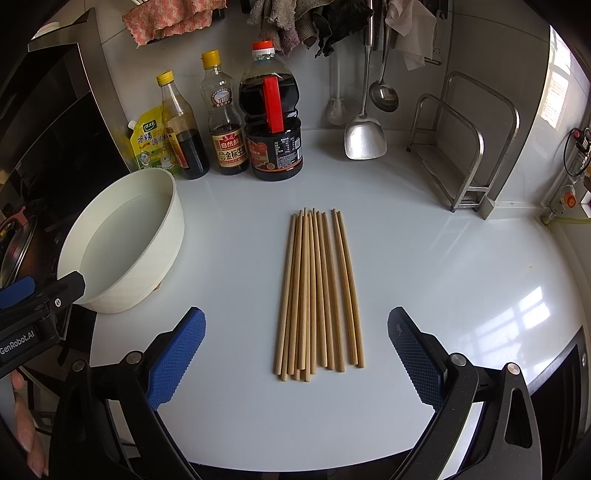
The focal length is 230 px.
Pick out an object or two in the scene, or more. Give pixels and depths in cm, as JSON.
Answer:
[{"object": "bamboo chopsticks", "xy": [318, 292], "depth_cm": 28.3}]

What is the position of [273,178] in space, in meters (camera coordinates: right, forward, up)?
(-0.045, 0.411, 0.137)

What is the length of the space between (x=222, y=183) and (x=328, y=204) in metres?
0.217

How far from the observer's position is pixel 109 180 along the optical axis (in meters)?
0.396

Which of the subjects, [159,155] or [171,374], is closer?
[171,374]

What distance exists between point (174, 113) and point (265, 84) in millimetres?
190

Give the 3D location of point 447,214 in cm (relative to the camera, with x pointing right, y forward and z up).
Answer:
(28.1, 35.4, 6.9)

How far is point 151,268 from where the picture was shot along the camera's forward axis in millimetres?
260

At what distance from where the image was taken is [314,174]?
16.83 inches

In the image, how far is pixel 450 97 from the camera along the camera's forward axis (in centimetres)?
34.9

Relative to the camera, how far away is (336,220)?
350 millimetres

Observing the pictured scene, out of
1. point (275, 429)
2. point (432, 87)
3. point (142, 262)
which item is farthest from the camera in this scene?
point (432, 87)

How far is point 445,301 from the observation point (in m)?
0.264

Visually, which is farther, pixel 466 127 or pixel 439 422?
pixel 466 127

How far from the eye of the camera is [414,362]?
77 mm

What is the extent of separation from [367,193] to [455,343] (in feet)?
0.952

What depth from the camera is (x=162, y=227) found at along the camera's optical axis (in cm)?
26.2

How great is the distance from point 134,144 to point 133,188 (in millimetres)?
127
